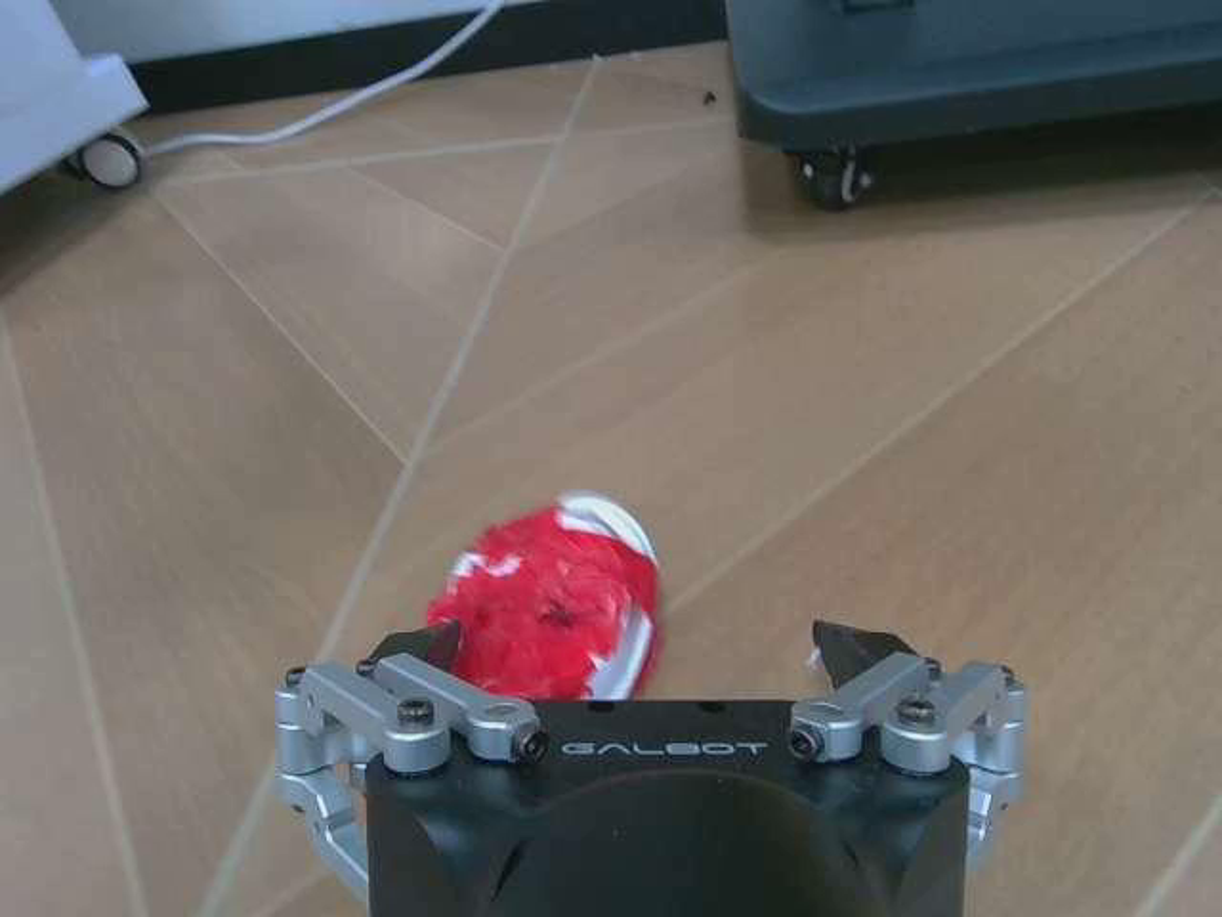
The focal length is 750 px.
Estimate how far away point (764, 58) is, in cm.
40.4
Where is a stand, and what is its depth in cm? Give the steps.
Position in the image: (955, 79)
Edges: (736, 106), (1186, 106)
Apparent span = 1186 - 736 = 450 px
True span ~ 20.7 cm
Distance = focal length * true span / apparent span = 750 * 20.7 / 450 = 34.5 cm
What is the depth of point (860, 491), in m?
0.280
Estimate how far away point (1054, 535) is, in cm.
25.2
